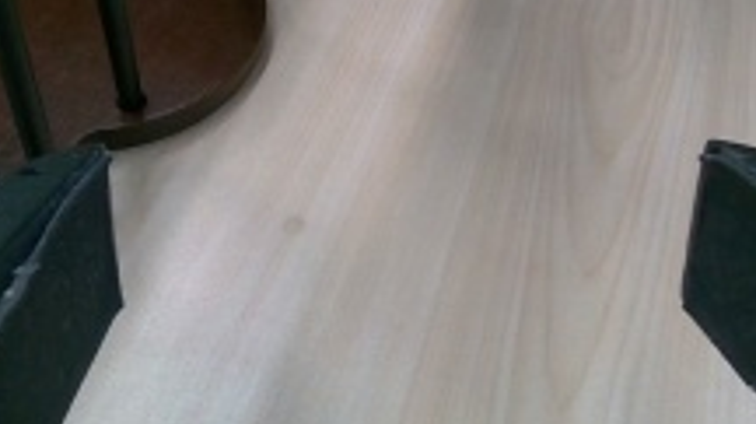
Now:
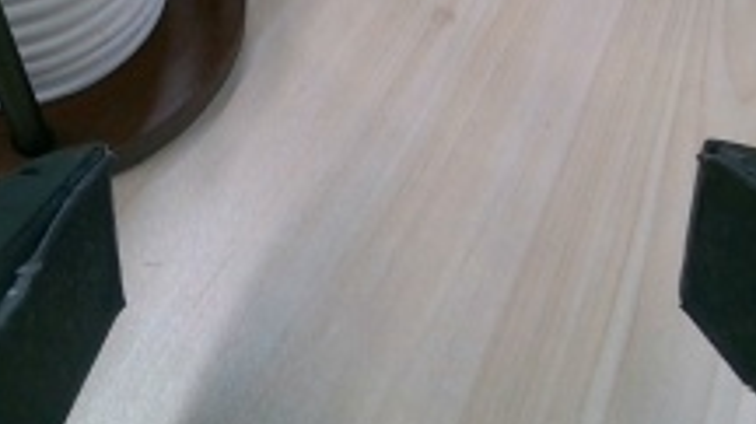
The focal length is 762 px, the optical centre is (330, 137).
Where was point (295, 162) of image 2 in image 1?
[148, 409]
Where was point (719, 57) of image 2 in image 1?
[563, 232]
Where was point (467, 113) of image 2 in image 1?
[320, 329]
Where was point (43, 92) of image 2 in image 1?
out of view
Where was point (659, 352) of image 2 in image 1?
out of view
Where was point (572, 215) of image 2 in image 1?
out of view
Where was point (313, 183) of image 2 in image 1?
out of view
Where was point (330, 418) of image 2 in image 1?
out of view
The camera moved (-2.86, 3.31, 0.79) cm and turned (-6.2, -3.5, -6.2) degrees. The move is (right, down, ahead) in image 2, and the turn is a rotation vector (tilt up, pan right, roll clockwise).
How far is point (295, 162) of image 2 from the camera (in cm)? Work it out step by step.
Same point in image 1: (148, 409)
Lens distortion: small
Corrected for the turn = (148, 409) rotated by (6.2, 3.5, 6.2) degrees = (179, 299)
Disparity in y = 299 - 162 = 137 px
Pixels from centre = 299 - 137 = 162 px
Depth = (focal length × move down - pixels from centre × move ahead) / disparity = (762 × 3.31 - 162 × 0.79) / 137 = (2522.22 - 127.98) / 137 = 2394.24 / 137 = 17.5 cm
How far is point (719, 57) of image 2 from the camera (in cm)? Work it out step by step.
Same point in image 1: (563, 232)
Lens distortion: small
Corrected for the turn = (563, 232) rotated by (6.2, 3.5, 6.2) degrees = (605, 178)
Disparity in y = 178 - 57 = 121 px
Pixels from centre = 178 - 137 = 41 px
Depth = (focal length × move down - pixels from centre × move ahead) / disparity = (762 × 3.31 - 41 × 0.79) / 121 = (2522.22 - 32.39) / 121 = 2489.83 / 121 = 20.6 cm
